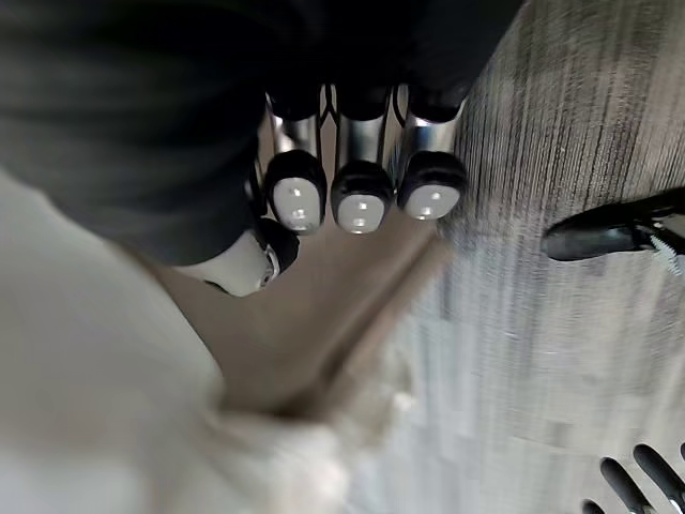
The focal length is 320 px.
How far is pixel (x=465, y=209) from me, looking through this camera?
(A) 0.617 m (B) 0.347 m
A
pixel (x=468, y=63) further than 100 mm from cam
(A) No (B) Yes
A
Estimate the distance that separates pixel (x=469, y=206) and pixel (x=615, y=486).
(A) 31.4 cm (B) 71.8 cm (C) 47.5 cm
C
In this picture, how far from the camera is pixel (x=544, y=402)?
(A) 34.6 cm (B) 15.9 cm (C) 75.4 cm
C
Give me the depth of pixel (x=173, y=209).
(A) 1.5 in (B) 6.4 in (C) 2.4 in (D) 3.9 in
C
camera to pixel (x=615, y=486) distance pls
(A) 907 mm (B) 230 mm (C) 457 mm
B
